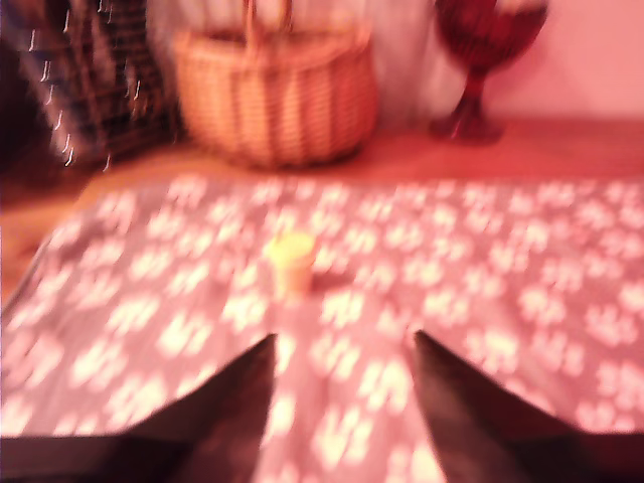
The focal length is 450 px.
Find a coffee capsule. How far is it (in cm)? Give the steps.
Location: (291, 264)
Endpoints: (289, 230), (289, 299)
Size in the image = 299 - 230 = 69 px
Real size ≈ 5.0 cm
Distance = focal length * real size / size in the image = 450 * 5.0 / 69 = 32.6 cm
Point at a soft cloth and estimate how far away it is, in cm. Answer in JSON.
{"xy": [504, 283], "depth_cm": 34.9}
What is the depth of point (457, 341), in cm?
30.2
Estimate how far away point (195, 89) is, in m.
0.466
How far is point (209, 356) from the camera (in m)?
0.290
